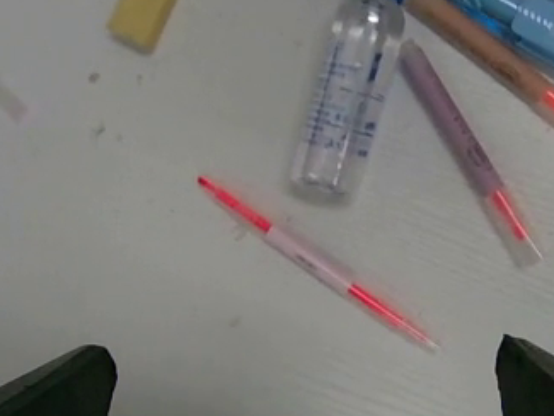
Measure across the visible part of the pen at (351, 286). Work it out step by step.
Actual span ≈ 14.0 cm
Opposite edges: (199, 185), (433, 341)
Span in the image = √((433 - 199)² + (341 - 185)²) = 281 px
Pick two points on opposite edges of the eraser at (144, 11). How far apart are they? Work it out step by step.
Actual span ≈ 2.4 cm
Opposite edges: (120, 0), (166, 21)
Span in the image = √((166 - 120)² + (21 - 0)²) = 51 px
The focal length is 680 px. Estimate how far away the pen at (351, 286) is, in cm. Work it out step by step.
Distance from the camera = focal length · actual span / span in the image = 680 · 14.0 / 281 = 33.9 cm
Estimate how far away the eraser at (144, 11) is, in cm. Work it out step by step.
Distance from the camera = focal length · actual span / span in the image = 680 · 2.4 / 51 = 32.0 cm
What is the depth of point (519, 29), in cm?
29.7
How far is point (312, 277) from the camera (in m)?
0.34
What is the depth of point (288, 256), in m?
0.33
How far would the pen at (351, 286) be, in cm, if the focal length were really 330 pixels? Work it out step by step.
Distance from the camera = focal length · actual span / span in the image = 330 · 14.0 / 281 = 16.4 cm
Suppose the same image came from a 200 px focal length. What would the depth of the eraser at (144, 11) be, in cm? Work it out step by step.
Distance from the camera = focal length · actual span / span in the image = 200 · 2.4 / 51 = 9.4 cm
